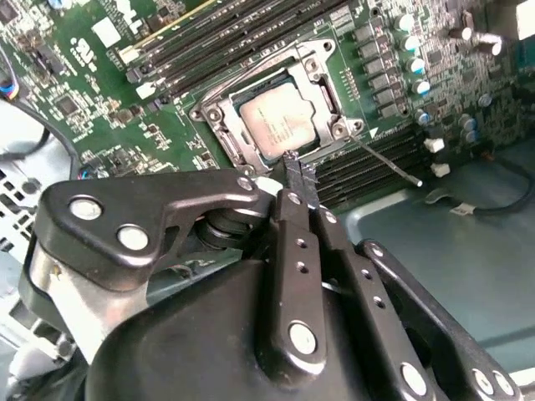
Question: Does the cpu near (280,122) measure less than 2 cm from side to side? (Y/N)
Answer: N

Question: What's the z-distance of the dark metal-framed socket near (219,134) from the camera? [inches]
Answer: 8.9

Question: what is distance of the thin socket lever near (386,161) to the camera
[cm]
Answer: 23.5

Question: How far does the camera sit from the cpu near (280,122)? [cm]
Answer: 21.7

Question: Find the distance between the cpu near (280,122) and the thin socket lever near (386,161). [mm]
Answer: 82

